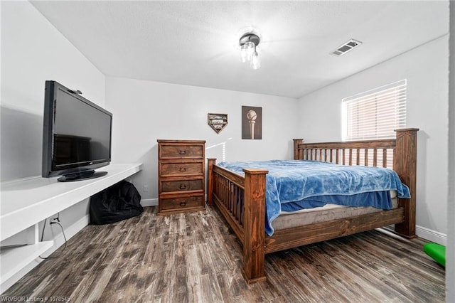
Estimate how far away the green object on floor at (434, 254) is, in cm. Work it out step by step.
Opposite edges: (423, 245), (445, 262)
Physical size: about 25.3 cm
Size in pixels = sqrt((445 - 423)^2 + (262 - 245)^2) = 28 px
Focal length: about 170 px
Distance from the camera = focal length * physical size / size in pixels = 170 * 25.3 / 28 = 153.6 cm
